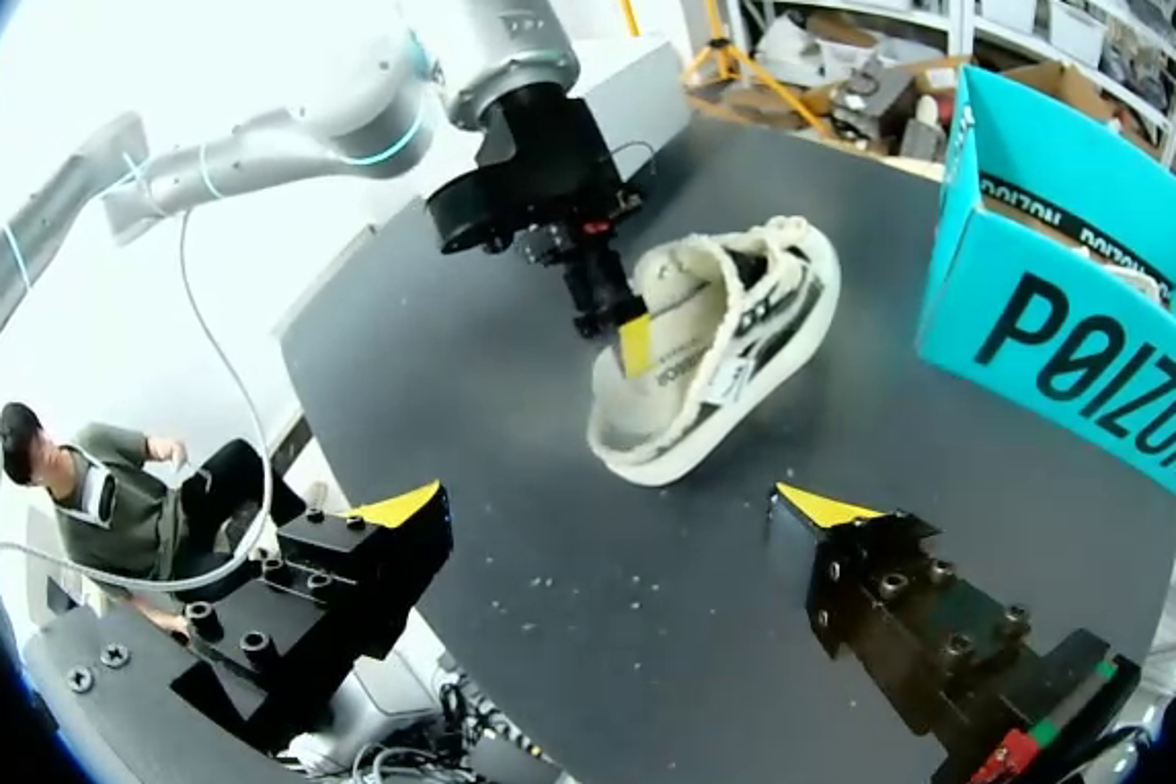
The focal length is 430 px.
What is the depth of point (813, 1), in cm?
141.4
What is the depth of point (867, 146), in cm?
137.4
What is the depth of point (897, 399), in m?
0.28
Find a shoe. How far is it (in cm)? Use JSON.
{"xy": [743, 304], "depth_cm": 24.7}
